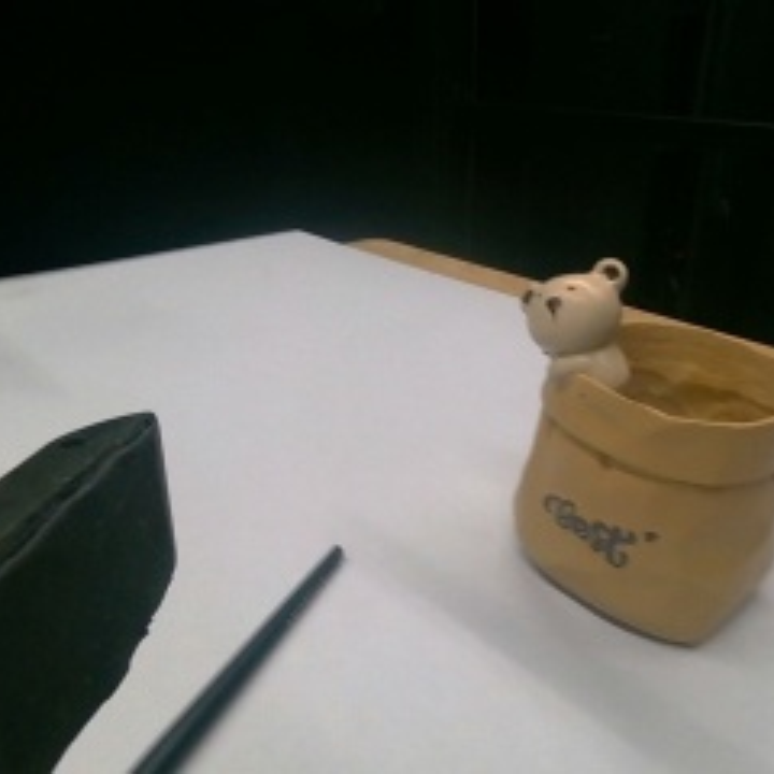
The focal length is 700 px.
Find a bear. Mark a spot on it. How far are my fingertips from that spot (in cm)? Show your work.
Where the fingertips would meet: at (502, 440), depth ≈ 11.2 cm
Bear: at (575, 307), depth ≈ 19.6 cm
Ahead = object depth - fingertip depth = 19.6 - 11.2 = 8.4 cm
Right of the fingertips ≈ 2.7 cm
Down from the fingertips ≈ -3.1 cm
Distance = sqrt(ahead^2 + right^2 + down^2) = sqrt(8.4^2 + 2.7^2 + (-3.1)^2) = 9.4 cm
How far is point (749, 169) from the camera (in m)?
1.711
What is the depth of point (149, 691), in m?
0.191
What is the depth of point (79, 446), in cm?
7.6
